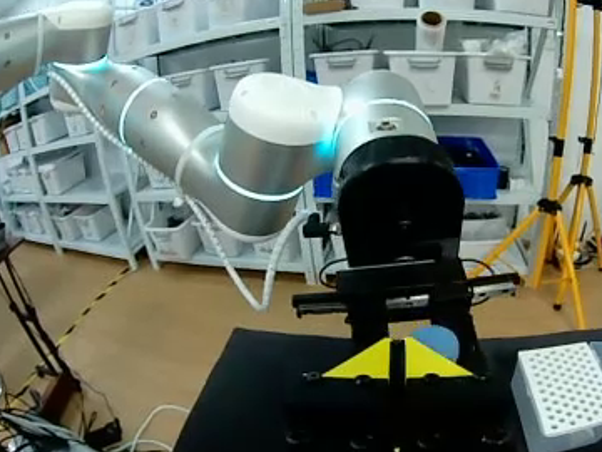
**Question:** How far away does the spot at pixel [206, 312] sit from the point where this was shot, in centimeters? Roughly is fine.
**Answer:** 186 cm

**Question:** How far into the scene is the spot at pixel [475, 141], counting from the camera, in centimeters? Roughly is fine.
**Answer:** 174 cm

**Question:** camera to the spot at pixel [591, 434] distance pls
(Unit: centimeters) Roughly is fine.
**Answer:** 24 cm

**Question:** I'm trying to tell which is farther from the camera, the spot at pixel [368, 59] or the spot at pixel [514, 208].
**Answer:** the spot at pixel [514, 208]

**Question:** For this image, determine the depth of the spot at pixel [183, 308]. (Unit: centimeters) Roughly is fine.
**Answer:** 191 cm

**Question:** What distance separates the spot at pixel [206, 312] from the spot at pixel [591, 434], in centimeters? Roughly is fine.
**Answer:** 183 cm

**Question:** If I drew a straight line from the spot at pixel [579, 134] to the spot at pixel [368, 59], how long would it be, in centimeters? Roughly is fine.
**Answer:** 134 cm

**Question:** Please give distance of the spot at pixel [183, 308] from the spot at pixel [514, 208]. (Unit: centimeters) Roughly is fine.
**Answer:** 201 cm

